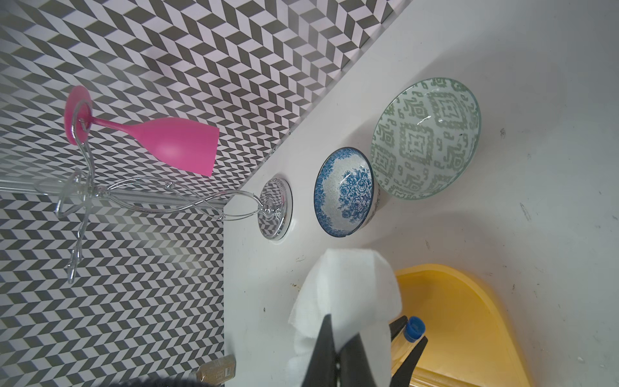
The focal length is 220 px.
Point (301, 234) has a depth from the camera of 44.5 cm.
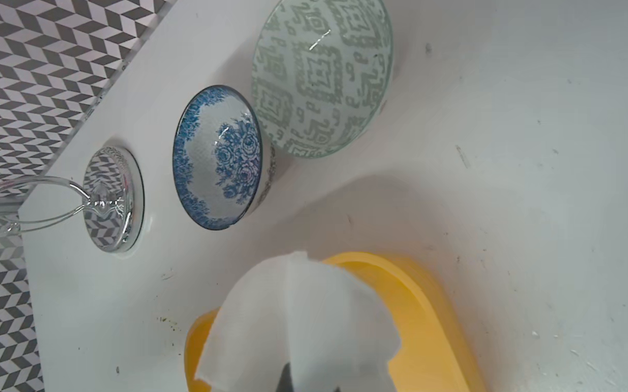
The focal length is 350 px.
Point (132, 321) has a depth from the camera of 46.6 cm.
